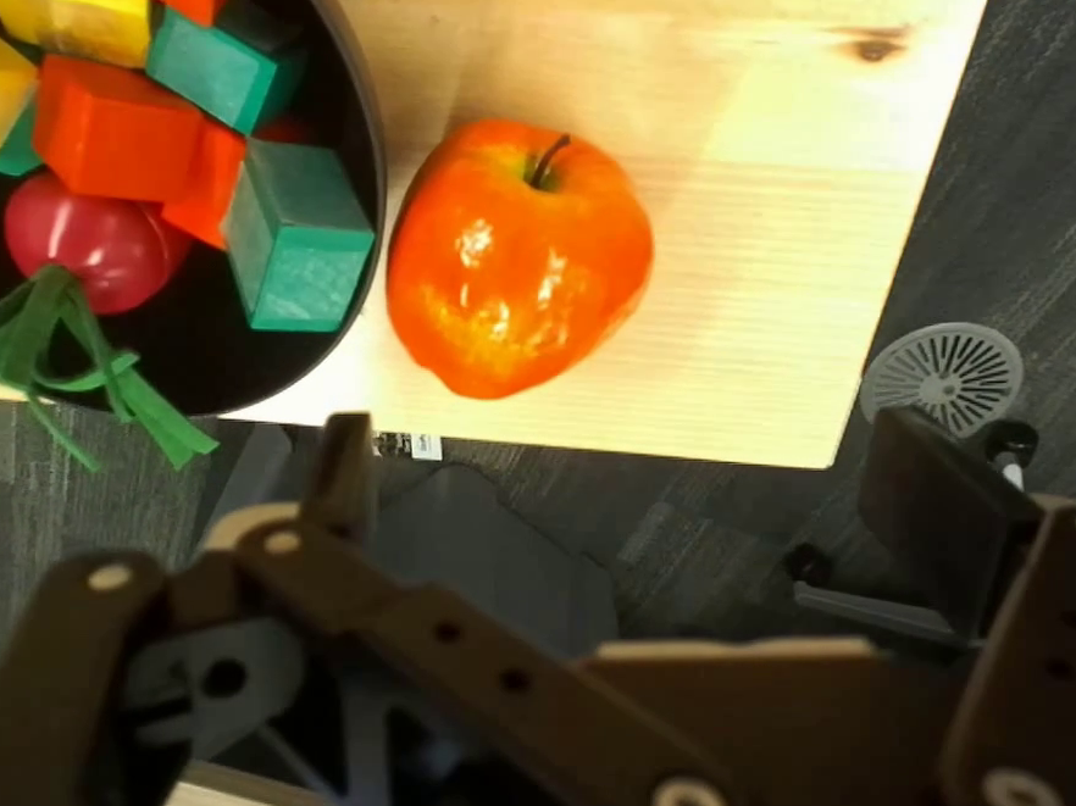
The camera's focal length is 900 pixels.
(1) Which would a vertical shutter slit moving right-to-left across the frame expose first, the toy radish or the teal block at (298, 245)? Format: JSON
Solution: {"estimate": "the teal block"}
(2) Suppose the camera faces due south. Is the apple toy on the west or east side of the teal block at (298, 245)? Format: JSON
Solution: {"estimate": "west"}
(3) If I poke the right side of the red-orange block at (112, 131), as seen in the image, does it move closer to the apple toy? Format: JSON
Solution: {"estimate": "no"}
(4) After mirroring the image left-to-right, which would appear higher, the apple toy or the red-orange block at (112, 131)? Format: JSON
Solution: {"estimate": "the red-orange block"}
